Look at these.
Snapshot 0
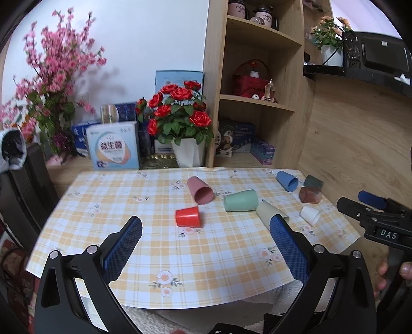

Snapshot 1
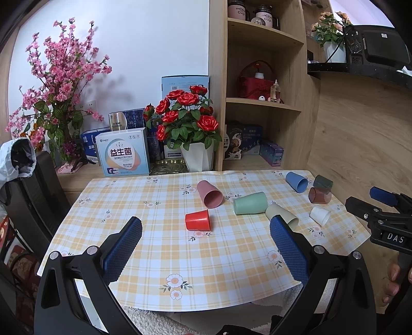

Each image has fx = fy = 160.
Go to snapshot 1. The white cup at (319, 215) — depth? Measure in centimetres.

43.1 cm

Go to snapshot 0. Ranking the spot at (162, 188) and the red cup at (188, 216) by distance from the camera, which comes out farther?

the spot at (162, 188)

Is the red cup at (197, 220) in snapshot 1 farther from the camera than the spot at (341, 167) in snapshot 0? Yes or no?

no

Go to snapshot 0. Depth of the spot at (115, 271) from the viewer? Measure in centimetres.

6.4 cm

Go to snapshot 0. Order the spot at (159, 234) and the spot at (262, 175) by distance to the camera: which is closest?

the spot at (159, 234)

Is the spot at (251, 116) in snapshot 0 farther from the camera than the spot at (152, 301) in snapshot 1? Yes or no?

yes

